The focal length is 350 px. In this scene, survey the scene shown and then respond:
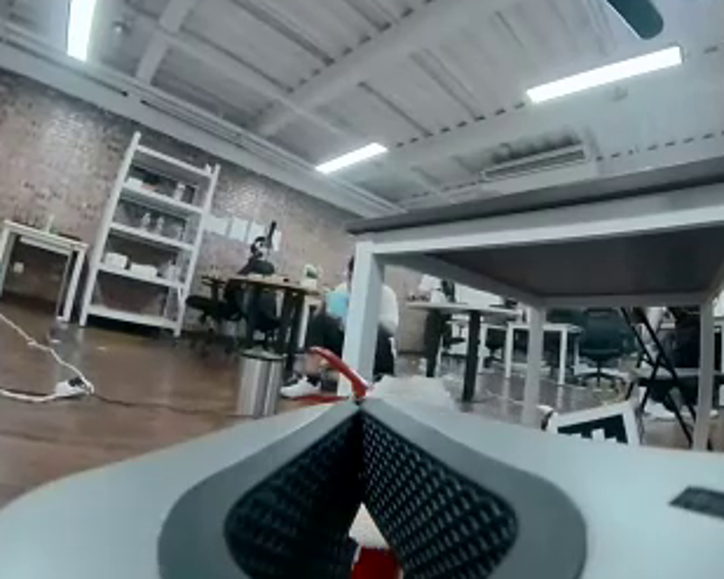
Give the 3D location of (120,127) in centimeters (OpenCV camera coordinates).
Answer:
(-287.7, -179.7, 337.8)

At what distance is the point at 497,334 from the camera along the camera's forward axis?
5.716 metres

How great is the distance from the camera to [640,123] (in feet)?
10.505

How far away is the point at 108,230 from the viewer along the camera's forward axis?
127.23 inches

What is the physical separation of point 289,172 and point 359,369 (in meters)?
4.797

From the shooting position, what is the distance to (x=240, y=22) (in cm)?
258.0

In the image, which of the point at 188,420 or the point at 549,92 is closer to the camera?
the point at 188,420

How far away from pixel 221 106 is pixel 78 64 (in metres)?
1.846

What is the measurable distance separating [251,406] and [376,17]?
303.9 cm

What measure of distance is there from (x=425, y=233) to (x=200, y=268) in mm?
4113

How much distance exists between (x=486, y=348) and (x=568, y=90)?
451.8cm

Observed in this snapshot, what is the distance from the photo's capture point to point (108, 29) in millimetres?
2589

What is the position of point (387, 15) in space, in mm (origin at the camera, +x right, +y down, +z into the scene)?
(227, -2279, 2394)

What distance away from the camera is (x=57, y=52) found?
251.1 cm

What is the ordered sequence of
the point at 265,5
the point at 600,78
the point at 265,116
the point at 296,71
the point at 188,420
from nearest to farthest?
the point at 188,420, the point at 600,78, the point at 265,5, the point at 296,71, the point at 265,116

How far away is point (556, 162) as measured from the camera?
4.010 metres

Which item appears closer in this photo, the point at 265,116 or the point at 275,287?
the point at 275,287

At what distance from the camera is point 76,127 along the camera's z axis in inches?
118.97

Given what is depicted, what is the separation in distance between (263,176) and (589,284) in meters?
4.598

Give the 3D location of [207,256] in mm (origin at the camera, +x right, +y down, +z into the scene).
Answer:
(-1955, -371, 4252)

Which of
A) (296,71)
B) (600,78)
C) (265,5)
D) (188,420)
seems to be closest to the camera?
(188,420)

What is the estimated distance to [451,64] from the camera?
2.911 metres
